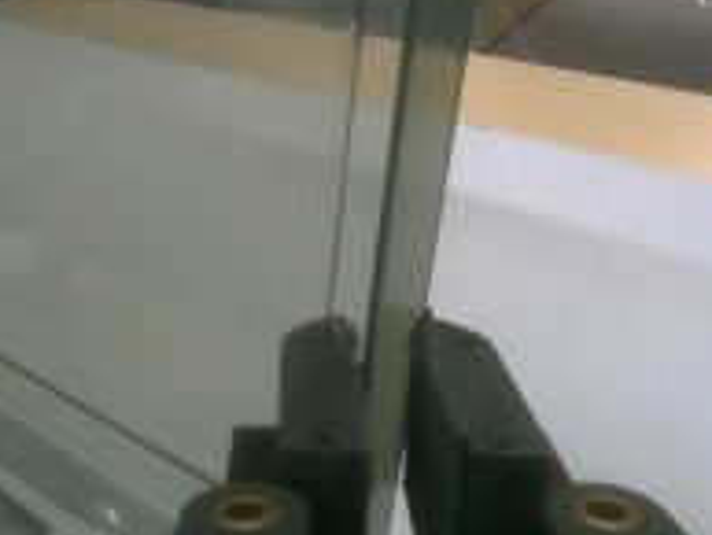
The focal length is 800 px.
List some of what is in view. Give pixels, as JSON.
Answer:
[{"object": "upright lid", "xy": [75, 167]}]

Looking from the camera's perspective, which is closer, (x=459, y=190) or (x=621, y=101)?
(x=459, y=190)

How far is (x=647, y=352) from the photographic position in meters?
0.21

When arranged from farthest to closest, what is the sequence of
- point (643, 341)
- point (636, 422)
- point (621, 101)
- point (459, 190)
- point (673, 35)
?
point (673, 35) > point (621, 101) > point (459, 190) > point (643, 341) > point (636, 422)

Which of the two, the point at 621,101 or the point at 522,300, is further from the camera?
the point at 621,101

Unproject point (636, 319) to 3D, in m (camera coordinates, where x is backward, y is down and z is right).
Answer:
(-0.218, 0.014, 0.074)

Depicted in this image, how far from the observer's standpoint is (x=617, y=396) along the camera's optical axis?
19.7 cm

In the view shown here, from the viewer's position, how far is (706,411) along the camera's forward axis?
0.19 meters

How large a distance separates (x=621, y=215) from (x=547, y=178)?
30 millimetres

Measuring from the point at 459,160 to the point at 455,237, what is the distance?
45 millimetres

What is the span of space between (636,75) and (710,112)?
1.45 metres

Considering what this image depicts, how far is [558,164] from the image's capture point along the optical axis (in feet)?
0.92

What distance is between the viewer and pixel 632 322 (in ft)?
0.71

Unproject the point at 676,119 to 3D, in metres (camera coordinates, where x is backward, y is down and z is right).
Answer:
(-0.335, -0.058, 0.128)

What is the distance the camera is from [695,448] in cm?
18.3

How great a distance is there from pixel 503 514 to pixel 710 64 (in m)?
1.81

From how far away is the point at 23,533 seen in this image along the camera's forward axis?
0.556 feet

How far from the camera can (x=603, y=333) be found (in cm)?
21.5
